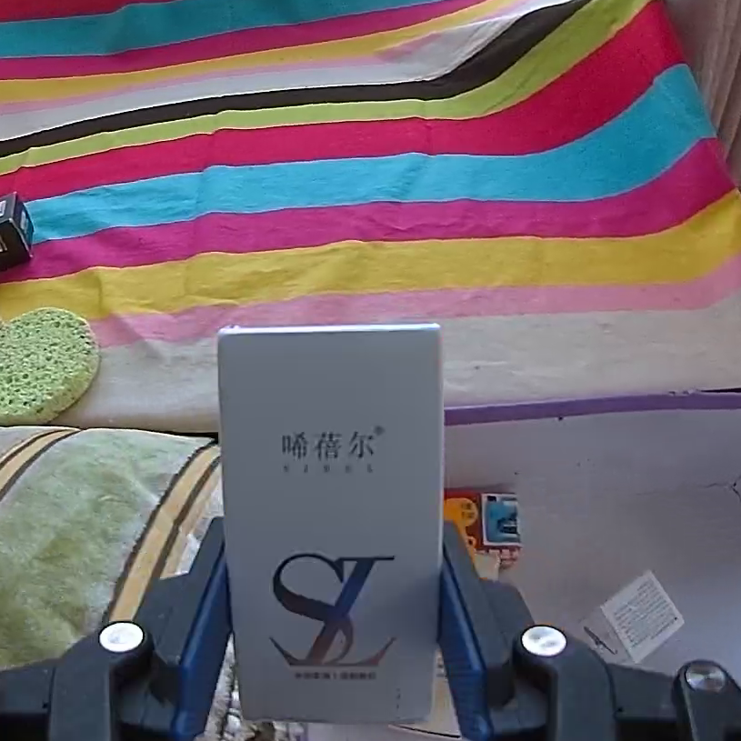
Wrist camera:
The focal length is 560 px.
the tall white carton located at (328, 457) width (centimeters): 4
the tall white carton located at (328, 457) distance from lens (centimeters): 10
